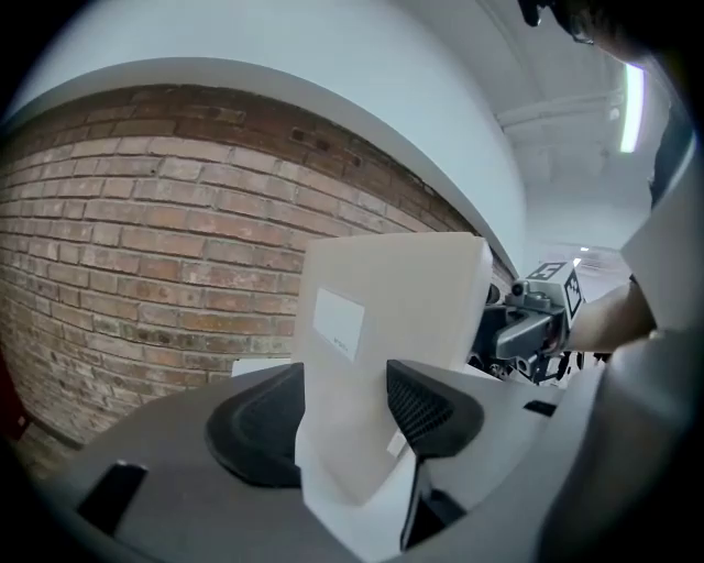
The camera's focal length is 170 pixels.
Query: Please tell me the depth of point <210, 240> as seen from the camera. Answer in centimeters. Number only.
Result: 31.5
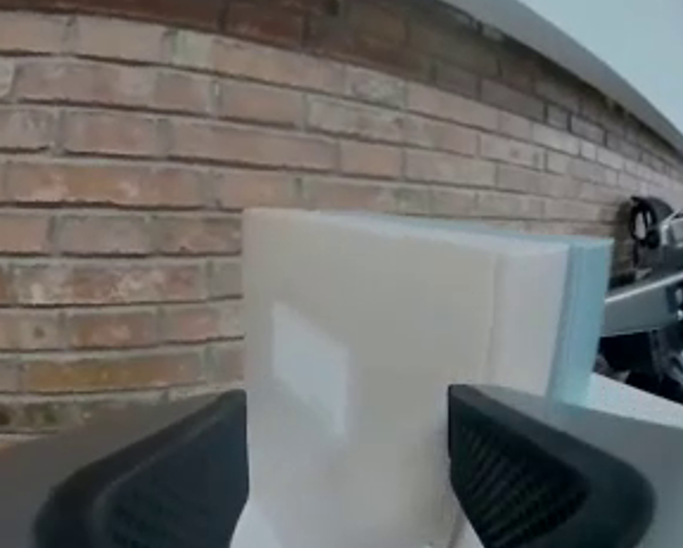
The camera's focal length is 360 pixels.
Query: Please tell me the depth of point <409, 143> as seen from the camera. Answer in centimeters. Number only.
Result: 55.5
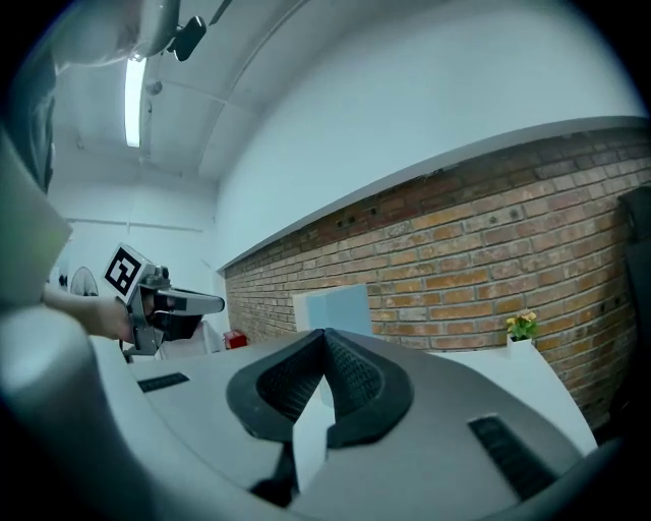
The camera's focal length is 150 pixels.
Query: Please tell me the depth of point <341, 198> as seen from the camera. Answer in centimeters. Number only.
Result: 63.2
